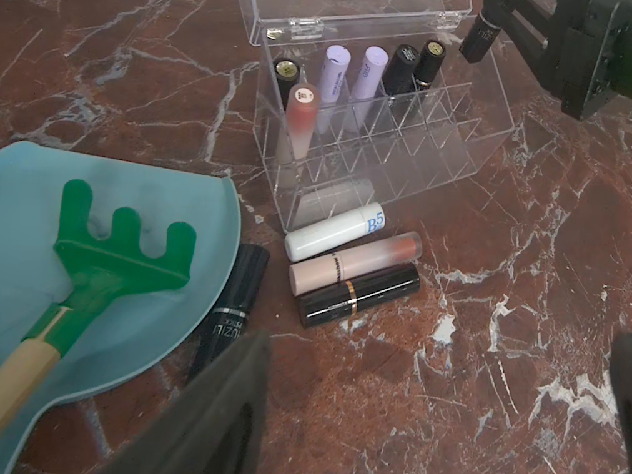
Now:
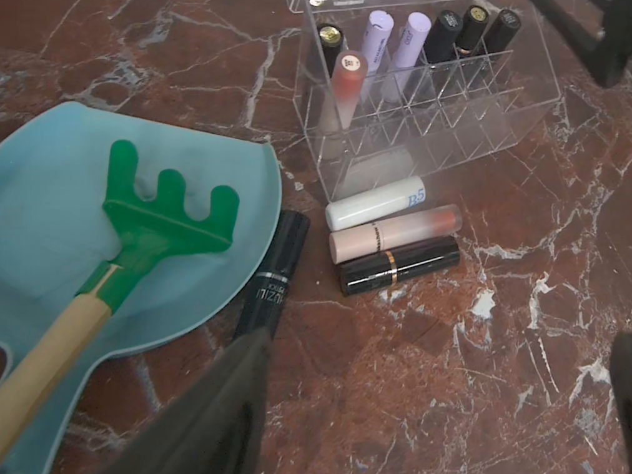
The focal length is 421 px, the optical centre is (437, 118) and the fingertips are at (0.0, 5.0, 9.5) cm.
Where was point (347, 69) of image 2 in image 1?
[300, 101]
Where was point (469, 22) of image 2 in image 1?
[427, 56]
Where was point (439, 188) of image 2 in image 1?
[399, 216]
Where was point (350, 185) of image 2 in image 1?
[306, 213]
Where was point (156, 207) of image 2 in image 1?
[110, 246]
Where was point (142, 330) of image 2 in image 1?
[92, 373]
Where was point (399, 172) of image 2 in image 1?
[357, 200]
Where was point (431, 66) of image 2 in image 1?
[391, 97]
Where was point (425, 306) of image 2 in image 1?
[386, 335]
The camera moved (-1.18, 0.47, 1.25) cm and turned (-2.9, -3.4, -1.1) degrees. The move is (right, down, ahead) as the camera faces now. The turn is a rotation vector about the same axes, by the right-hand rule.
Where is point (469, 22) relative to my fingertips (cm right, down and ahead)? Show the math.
In image 1: (427, 56)
Lens distortion: small
Corrected for the turn = (427, 56) rotated by (2.9, 3.4, 1.1) degrees = (453, 34)
Shift in x = 453 − 469 = -16 px
Pixels from centre = 453 − 437 = 16 px
Depth = (focal length × move right − pixels from centre × move ahead) / shift = (421 × (-1.18) − 16 × 1.25) / (-16) = (-496.78 − 20) / (-16) = -516.78 / (-16) = 32.3 cm
Right of the camera ≈ 2.5 cm
Down from the camera ≈ -6.9 cm
From the fingertips = (right, down, depth) − fingertips = (2.5, -6.9, 32.3) − (0.0, 5.0, 9.5) = (2.5, -11.9, 22.8) cm
Between the fingers? no
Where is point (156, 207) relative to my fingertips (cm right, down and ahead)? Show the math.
In image 1: (110, 246)
Lens distortion: small
Corrected for the turn = (110, 246) rotated by (2.9, 3.4, 1.1) degrees = (150, 213)
Shift in x = 150 − 156 = -6 px, too small to triangulate
Depth by eye ≈ 23.6 cm
Right of the camera ≈ -15.8 cm
Down from the camera ≈ 4.7 cm
From the fingertips = (right, down, depth) − fingertips = (-15.8, 4.7, 23.6) − (0.0, 5.0, 9.5) = (-15.8, -0.3, 14.1) cm
Between the fingers? no
